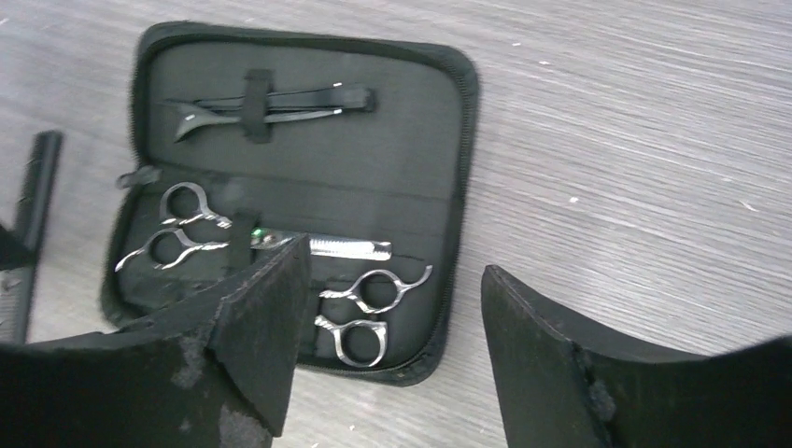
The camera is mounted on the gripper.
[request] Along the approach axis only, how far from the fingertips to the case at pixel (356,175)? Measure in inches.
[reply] 3.9 inches along the approach axis.
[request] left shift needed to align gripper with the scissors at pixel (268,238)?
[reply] Yes
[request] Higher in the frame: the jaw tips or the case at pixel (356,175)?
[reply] The case at pixel (356,175) is higher in the frame.
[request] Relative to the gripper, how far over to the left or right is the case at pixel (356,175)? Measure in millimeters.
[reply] My estimate is 23 millimeters to the left.
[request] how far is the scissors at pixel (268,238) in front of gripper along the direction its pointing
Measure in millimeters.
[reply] Something like 65 millimeters.
